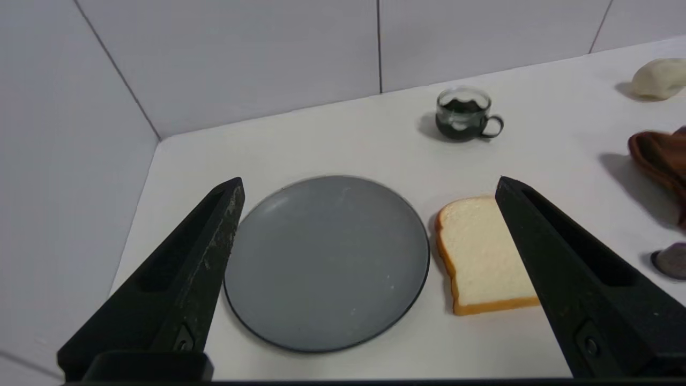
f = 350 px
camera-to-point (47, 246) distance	32.9 centimetres
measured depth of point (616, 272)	7.8 centimetres
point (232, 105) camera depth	59.6 centimetres
